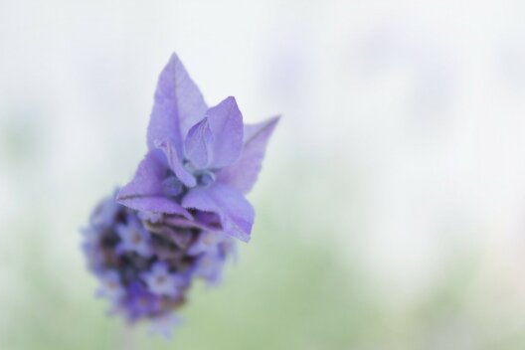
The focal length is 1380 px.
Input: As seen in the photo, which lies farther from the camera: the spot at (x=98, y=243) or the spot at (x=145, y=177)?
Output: the spot at (x=98, y=243)
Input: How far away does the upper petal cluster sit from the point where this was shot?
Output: about 149 millimetres
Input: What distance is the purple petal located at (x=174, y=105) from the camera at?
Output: about 150 millimetres
